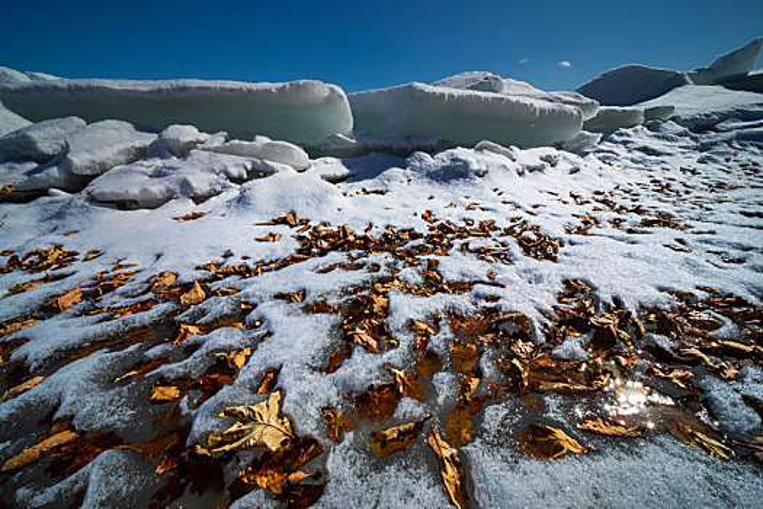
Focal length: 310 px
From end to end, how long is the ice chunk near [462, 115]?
Approximately 5.1 ft.
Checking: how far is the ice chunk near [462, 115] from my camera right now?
Approximately 6.7 ft.
